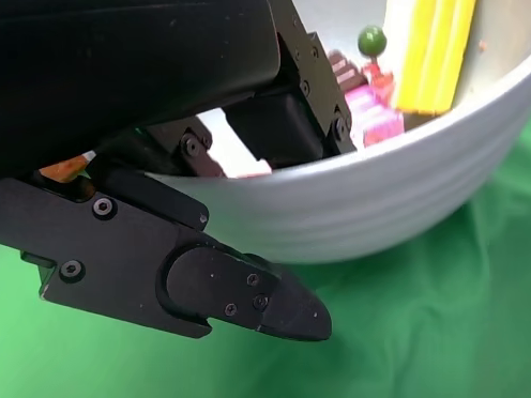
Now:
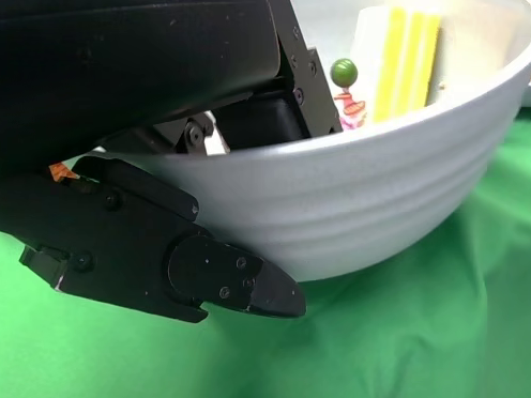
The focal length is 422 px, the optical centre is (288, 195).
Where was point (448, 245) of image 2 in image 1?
[451, 218]
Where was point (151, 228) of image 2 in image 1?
moved
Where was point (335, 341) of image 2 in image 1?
[353, 316]
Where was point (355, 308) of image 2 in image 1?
[369, 284]
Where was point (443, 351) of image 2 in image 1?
[452, 318]
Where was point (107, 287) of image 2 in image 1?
on the gripper
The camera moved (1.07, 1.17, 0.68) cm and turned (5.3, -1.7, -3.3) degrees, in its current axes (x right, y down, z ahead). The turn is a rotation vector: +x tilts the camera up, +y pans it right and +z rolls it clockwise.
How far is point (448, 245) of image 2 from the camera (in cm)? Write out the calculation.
Match in image 1: (451, 218)
Lens distortion: small
Corrected for the turn = (451, 218) rotated by (-5.3, 1.7, 3.3) degrees = (465, 268)
Parallax in y = 268 - 245 = 23 px
Pixels from centre = 268 - 195 = 73 px
Depth = (focal length · move down - pixels from centre · move ahead) / parallax = (422 · 1.17 - 73 · 0.68) / 23 = (493.74 - 49.64) / 23 = 444.1 / 23 = 19.3 cm
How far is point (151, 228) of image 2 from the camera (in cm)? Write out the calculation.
Match in image 1: it moved, so can't triangulate
Depth by eye ≈ 10.2 cm
